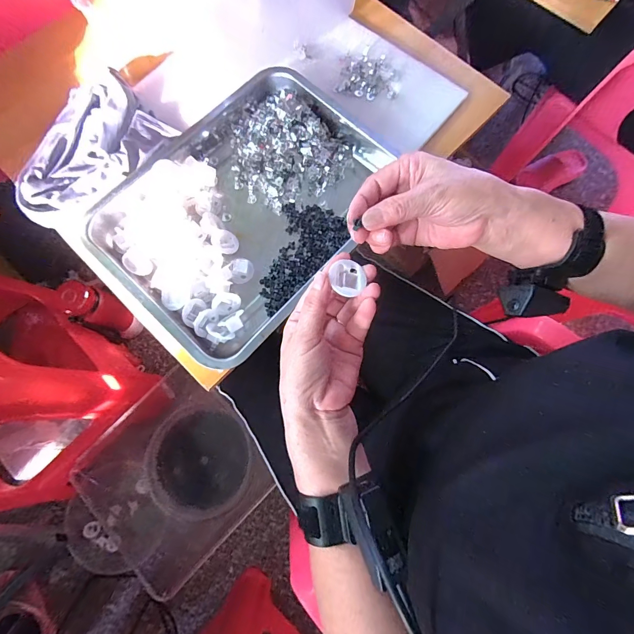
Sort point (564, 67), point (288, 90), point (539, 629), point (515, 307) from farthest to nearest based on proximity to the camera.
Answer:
point (564, 67) → point (288, 90) → point (515, 307) → point (539, 629)

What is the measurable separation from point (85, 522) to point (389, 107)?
1.211m

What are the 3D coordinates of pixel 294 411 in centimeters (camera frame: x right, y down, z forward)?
(-1.9, 8.0, 28.4)

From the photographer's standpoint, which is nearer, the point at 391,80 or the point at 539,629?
the point at 539,629

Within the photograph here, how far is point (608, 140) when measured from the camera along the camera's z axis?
2.391 ft

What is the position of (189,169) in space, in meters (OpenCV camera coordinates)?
(-0.169, -0.195, 0.443)

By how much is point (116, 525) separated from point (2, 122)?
927 millimetres

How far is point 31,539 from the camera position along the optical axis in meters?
0.812

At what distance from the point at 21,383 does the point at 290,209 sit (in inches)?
19.94

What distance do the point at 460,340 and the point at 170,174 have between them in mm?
457

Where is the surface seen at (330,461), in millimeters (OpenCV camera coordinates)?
(12, 121, 280)

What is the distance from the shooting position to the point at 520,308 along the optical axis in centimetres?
32.2

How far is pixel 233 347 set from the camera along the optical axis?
41.1 cm

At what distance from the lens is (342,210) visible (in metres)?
0.458

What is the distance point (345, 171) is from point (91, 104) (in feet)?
1.212

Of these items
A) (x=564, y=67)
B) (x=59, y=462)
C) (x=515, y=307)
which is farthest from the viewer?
(x=564, y=67)

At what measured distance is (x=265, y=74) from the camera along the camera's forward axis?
0.467m

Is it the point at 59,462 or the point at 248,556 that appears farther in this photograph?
the point at 248,556

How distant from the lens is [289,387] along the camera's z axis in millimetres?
284

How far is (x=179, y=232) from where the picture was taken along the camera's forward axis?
44.0 cm

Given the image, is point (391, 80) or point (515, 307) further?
point (391, 80)

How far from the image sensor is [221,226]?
1.473 feet

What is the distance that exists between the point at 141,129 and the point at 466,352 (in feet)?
1.802
